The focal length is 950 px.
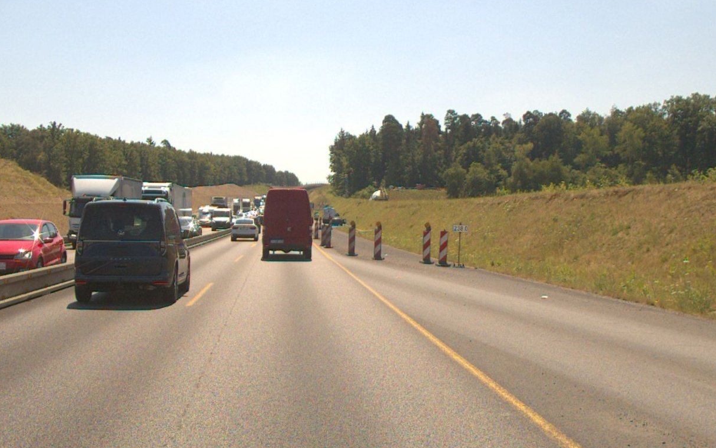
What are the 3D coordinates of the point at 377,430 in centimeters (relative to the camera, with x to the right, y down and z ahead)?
(14, 144, 697)

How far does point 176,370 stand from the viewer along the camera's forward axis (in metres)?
9.47

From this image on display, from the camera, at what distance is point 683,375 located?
9.91 meters

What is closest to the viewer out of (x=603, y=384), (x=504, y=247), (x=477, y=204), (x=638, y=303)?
(x=603, y=384)

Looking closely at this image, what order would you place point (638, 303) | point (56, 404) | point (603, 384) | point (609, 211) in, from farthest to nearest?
point (609, 211) > point (638, 303) > point (603, 384) > point (56, 404)

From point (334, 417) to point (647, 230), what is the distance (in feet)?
85.4

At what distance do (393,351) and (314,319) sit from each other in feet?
12.4

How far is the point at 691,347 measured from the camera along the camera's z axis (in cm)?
1225

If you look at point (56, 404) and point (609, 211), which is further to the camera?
point (609, 211)

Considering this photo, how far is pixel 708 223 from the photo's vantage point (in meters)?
28.5

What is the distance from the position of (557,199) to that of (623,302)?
28.5m

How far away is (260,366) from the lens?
9839 millimetres

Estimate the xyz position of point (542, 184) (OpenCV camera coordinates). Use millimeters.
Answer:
(10387, -2132, 54387)

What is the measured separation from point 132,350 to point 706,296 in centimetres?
1258

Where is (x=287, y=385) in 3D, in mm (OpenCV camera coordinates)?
(-659, 1426, 8781)

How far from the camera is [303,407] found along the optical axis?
7761mm

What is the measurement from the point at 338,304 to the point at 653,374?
26.7 ft

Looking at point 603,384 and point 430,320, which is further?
point 430,320

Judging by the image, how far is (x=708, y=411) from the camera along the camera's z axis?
8.03 m

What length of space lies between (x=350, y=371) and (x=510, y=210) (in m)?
44.8

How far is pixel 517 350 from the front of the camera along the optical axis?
38.0 ft

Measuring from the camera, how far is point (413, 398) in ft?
27.4

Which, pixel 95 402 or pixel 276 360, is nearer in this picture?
pixel 95 402
